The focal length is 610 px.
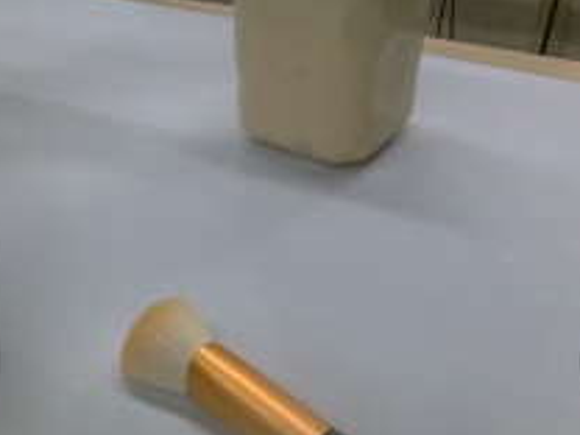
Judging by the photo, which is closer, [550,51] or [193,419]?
[193,419]

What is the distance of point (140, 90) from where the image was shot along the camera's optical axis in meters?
0.41

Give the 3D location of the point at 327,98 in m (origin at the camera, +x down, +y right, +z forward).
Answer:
(-0.057, 0.017, 0.296)

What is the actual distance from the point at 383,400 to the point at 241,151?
0.18m

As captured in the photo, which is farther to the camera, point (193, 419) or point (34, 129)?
point (34, 129)

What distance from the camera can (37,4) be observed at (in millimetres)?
578

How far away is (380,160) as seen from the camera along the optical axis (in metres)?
0.33

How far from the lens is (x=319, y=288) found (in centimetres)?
24.5

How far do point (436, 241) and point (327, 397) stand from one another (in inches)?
3.97

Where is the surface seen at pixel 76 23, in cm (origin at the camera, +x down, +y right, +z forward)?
(-17.3, -19.0, 52.2)

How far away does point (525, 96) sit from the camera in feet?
1.32

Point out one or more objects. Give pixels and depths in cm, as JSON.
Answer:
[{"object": "cup", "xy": [333, 32], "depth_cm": 27.6}]

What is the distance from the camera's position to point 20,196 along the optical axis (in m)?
0.30

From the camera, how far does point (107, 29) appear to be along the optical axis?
1.681 ft

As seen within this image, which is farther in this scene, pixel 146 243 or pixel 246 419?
pixel 146 243

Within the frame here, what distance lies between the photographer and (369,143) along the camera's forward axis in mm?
316

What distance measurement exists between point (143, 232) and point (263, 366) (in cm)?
9.6

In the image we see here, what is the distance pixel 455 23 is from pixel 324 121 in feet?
4.37
